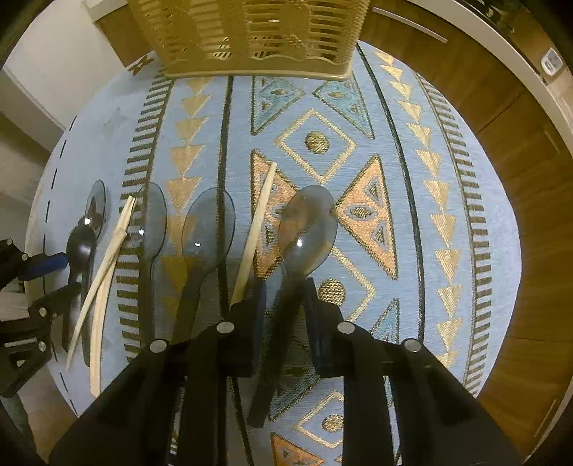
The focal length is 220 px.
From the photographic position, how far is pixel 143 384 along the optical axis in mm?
46

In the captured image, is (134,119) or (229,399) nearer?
(229,399)

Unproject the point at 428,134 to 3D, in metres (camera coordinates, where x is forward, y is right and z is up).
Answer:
(0.152, 0.128, 0.088)

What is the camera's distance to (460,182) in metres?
0.145

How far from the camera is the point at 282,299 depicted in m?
0.131

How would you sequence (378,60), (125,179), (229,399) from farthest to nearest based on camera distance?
(378,60)
(125,179)
(229,399)

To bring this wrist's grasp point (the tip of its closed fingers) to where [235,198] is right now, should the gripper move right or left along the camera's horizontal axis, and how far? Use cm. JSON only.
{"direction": "left", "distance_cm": 3.3}

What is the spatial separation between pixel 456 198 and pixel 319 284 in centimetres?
13.7

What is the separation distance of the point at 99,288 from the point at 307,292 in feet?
0.530

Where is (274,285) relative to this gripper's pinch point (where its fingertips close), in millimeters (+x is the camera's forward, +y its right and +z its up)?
(3, -8, 5)

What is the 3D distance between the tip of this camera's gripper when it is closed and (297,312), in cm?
1.3

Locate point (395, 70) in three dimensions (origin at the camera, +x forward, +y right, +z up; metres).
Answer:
(0.165, 0.117, 0.173)

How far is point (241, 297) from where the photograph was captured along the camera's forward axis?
0.428 ft

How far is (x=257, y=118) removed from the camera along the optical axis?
0.151m

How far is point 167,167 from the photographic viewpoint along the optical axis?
14.5 cm

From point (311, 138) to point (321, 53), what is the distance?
0.080m

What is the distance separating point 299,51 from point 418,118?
12.0 centimetres

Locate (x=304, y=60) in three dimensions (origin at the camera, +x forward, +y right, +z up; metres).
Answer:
(0.142, 0.016, 0.144)

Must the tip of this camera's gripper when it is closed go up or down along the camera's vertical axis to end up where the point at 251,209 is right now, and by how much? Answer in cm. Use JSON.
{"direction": "up", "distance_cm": 5.2}

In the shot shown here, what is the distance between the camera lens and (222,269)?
0.133 metres

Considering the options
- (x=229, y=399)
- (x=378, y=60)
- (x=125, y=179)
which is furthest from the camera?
(x=378, y=60)

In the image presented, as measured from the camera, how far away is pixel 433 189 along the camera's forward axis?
0.143 metres

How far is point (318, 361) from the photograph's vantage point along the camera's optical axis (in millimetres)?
71

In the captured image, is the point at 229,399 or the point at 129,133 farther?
the point at 129,133

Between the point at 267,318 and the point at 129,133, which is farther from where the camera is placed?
the point at 129,133

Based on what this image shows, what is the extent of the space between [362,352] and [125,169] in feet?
0.671

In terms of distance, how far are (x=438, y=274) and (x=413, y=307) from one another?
0.106ft
